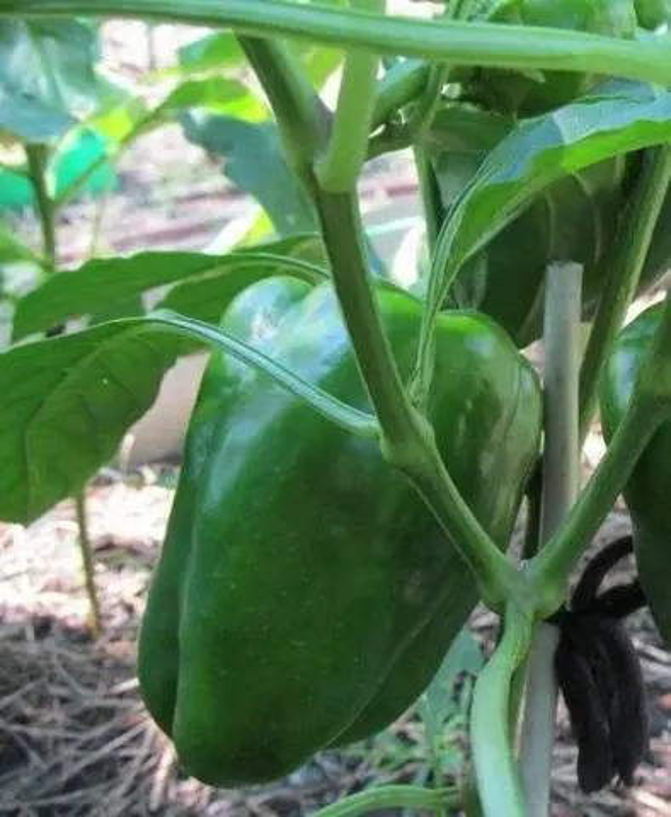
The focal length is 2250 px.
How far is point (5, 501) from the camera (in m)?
0.60
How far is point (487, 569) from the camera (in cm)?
47.8
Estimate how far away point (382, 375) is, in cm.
43.9
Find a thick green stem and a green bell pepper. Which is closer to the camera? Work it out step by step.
Thick green stem: at (395, 402), depth ≈ 44.6 cm
Green bell pepper: at (322, 545), depth ≈ 52.8 cm
Compare the depths: 44.6 < 52.8
Closer to the camera: thick green stem
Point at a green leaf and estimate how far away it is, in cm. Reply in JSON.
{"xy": [147, 278], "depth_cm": 56.0}
